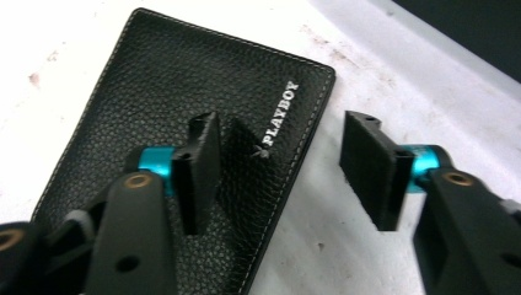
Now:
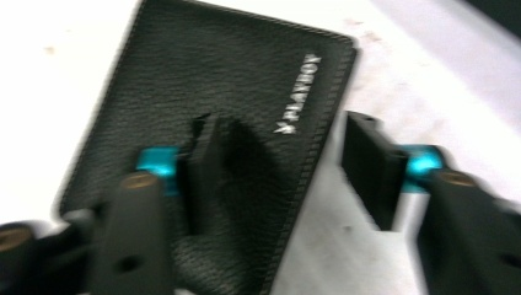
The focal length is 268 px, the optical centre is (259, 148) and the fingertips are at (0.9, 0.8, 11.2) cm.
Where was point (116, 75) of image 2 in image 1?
[98, 89]
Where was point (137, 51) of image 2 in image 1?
[121, 67]
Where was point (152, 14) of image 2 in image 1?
[140, 32]
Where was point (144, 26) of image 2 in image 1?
[130, 43]
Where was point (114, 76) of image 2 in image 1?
[97, 91]
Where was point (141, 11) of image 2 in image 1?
[128, 28]
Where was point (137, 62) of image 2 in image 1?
[120, 78]
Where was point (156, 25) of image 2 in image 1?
[142, 43]
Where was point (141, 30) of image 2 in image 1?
[127, 46]
